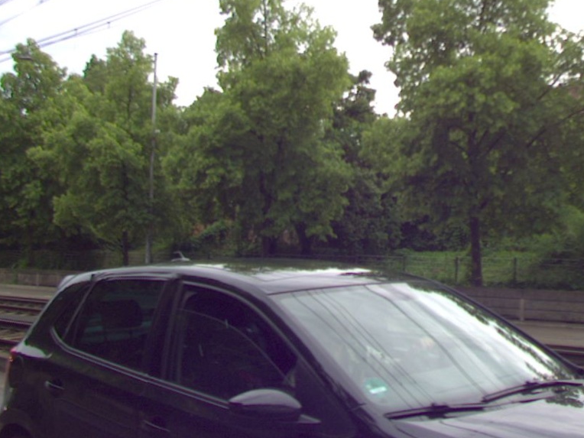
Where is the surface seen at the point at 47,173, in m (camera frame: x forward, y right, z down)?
(38.04, -11.70, -2.08)

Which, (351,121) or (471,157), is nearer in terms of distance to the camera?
(471,157)

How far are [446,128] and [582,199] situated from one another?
516 centimetres

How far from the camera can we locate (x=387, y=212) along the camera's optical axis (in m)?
34.8

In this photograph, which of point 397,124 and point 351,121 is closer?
point 397,124

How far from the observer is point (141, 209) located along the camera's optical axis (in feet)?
117

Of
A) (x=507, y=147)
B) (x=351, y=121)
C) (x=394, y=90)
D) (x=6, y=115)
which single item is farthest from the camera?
(x=6, y=115)

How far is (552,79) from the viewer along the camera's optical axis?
71.3ft

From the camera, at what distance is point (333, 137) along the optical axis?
31.1m

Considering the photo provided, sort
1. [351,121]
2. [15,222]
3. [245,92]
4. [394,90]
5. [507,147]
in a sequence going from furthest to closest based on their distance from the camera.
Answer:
1. [15,222]
2. [351,121]
3. [245,92]
4. [394,90]
5. [507,147]

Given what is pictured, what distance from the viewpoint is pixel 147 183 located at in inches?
1422

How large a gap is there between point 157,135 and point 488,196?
64.6 ft

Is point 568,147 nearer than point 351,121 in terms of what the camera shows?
Yes

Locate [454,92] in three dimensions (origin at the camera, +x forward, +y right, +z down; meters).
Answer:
(19.46, 4.21, -3.19)

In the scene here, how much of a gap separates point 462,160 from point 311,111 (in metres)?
7.99

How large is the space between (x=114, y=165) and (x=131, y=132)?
3470 millimetres

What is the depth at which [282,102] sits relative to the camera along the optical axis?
1067 inches

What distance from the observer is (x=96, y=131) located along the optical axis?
35416mm

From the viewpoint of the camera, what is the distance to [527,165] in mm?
21386

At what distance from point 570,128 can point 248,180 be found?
11.8 metres

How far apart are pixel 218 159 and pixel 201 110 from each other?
240cm

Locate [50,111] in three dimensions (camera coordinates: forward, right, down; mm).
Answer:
(42528, -12877, -5560)

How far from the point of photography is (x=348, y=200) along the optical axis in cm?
3285
